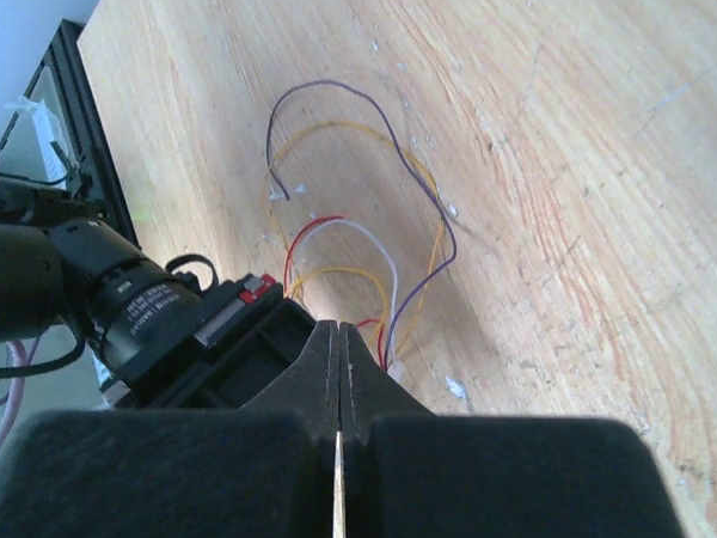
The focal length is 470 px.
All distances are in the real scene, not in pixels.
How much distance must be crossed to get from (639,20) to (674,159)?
0.072m

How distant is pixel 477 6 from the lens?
28.0 centimetres

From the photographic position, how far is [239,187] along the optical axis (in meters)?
0.397

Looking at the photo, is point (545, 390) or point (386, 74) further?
point (386, 74)

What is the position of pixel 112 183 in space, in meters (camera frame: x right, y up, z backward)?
(-0.273, 0.095, -0.517)

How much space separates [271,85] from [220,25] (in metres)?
0.100

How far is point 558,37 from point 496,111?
0.048 metres

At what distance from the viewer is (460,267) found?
0.280 m

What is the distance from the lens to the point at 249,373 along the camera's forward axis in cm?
22.5

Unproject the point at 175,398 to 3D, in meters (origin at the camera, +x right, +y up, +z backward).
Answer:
(-0.081, -0.057, -0.205)

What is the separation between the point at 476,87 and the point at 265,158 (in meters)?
0.177

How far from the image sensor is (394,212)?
0.308m

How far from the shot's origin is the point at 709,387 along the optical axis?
0.686 ft

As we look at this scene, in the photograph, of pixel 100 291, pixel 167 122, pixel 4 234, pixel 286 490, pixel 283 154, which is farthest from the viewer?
pixel 167 122

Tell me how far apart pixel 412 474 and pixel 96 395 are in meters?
0.578

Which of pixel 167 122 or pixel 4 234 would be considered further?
pixel 167 122

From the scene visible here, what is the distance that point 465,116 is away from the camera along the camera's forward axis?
0.926ft

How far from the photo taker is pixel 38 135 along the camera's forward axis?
0.625 meters

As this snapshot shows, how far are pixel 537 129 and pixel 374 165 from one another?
106 mm

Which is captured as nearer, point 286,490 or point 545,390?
point 286,490

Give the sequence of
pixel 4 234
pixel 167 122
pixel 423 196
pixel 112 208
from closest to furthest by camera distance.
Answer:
1. pixel 4 234
2. pixel 423 196
3. pixel 167 122
4. pixel 112 208

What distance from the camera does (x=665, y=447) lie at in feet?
0.713

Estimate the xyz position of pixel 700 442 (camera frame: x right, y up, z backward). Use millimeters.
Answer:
(154, -78, -210)
